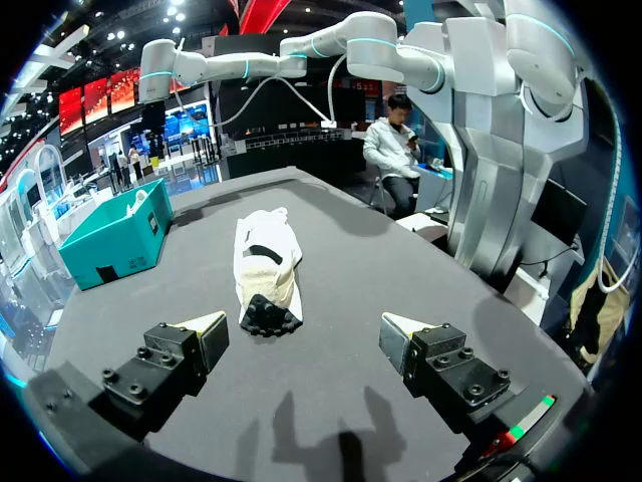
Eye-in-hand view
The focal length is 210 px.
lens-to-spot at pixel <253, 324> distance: 27 centimeters
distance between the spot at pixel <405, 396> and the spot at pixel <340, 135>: 287 centimeters
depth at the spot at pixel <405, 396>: 18 centimeters
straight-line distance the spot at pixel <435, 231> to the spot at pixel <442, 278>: 65 centimeters
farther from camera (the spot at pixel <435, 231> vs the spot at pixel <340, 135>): the spot at pixel <340, 135>
